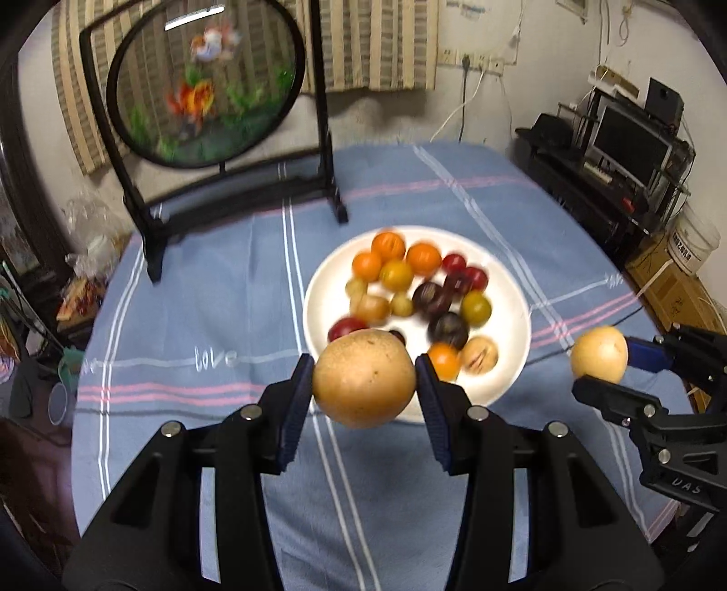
Q: With an aperture of 70 millimeters, is the gripper too narrow for the tan round fruit near [364, 378]? Yes or no?
A: No
Q: The large orange near [390, 245] is the target. Does the tan round fruit near [364, 378] need to go farther from the camera or closer to it to reach it? Answer with one word.
A: Farther
Q: Assuming the tan round fruit near [364, 378] stays put, should the large orange near [390, 245] be carried down or up in the picture to reach it?
A: Down
Q: Answer farther or closer: relative to the camera, which way must the white plate near [326, 302] move to reach the tan round fruit near [364, 378]?
A: Closer
